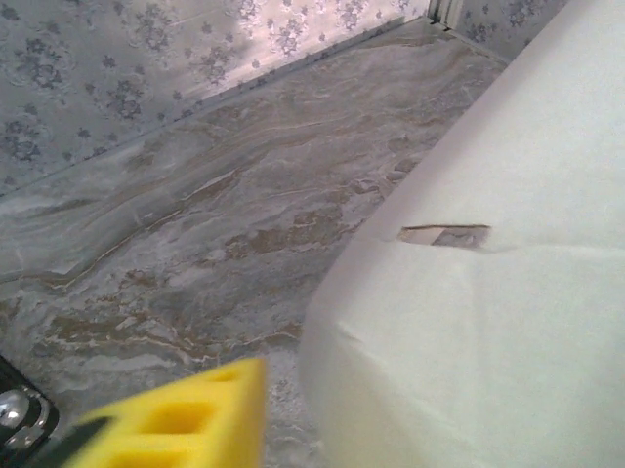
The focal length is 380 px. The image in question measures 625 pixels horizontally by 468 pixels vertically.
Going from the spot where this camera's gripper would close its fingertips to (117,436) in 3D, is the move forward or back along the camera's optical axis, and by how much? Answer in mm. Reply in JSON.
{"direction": "back", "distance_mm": 34}

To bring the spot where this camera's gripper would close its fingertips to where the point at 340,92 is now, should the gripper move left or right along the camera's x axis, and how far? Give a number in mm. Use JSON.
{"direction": "right", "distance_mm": 29}

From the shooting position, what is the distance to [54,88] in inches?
15.11

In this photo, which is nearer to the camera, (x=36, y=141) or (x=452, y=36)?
(x=36, y=141)

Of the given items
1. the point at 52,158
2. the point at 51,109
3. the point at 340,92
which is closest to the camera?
the point at 51,109

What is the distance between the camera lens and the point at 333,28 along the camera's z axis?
56.1cm

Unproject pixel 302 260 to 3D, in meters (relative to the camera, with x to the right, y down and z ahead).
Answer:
(-0.014, 0.024, 0.353)

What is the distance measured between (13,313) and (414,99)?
48.6 cm

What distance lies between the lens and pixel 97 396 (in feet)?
0.928

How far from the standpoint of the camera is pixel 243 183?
1.339 feet

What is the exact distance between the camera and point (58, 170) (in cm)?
43.9

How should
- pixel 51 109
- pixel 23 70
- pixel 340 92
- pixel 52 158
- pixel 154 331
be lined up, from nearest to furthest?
pixel 154 331, pixel 23 70, pixel 51 109, pixel 52 158, pixel 340 92

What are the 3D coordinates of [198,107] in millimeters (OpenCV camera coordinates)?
(-150, -160, 482)

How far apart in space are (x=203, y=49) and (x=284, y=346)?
1.194ft

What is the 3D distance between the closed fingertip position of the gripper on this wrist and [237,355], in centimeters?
22.7

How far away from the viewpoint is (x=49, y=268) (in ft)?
1.134

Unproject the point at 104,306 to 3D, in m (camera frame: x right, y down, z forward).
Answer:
(-0.181, 0.062, 0.325)

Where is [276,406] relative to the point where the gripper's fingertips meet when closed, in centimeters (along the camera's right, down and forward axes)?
(-0.9, -0.3, -2.2)

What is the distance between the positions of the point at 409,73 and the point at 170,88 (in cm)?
31.8

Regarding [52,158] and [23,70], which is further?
[52,158]

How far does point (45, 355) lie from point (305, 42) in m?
0.487

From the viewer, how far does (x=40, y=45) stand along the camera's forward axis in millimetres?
355

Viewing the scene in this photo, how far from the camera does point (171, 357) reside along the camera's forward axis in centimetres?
30.0

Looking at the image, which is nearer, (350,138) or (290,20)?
(350,138)

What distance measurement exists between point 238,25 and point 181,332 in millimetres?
369

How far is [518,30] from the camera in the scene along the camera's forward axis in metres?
0.593

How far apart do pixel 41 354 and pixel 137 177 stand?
0.635ft
